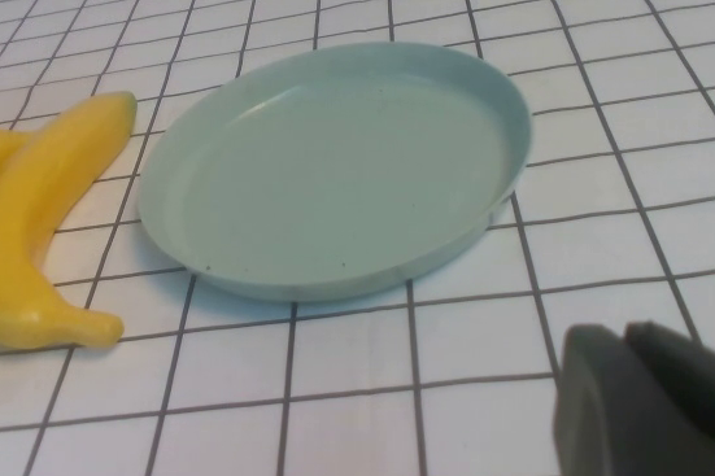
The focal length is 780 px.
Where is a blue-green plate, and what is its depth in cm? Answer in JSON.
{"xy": [338, 171], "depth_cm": 40.6}
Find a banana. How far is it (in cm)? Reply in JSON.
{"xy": [11, 219], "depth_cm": 37.5}
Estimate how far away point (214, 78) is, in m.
0.52
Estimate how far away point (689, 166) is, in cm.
35.9
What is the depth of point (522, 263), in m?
0.34
